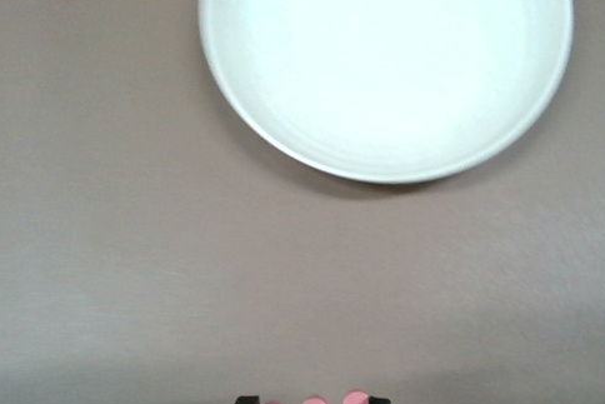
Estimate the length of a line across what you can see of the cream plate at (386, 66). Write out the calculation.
Real size ≈ 18.9 cm
Edges: (210, 66), (564, 66)
Apparent size = 564 - 210 = 354 px
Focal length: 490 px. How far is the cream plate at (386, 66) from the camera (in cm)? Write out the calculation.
Distance from the camera = focal length × real size / apparent size = 490 × 18.9 / 354 = 26.2 cm
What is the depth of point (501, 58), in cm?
27.6
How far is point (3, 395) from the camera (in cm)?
25.3
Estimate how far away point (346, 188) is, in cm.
27.0
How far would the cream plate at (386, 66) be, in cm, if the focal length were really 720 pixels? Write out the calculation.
Distance from the camera = focal length × real size / apparent size = 720 × 18.9 / 354 = 38.4 cm
